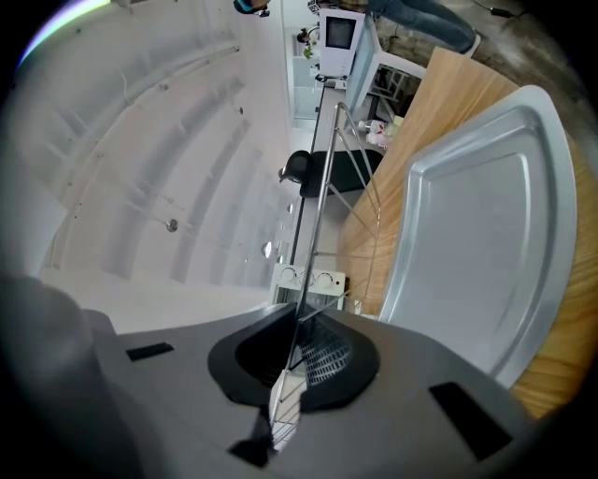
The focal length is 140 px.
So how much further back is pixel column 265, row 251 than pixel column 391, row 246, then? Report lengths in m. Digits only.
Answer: 3.95
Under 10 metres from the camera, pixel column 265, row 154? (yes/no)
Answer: yes
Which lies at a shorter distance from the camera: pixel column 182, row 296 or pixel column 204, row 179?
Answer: pixel column 182, row 296
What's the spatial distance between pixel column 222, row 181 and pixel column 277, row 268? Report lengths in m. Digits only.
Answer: 4.19
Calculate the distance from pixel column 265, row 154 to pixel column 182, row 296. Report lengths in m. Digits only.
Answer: 5.63
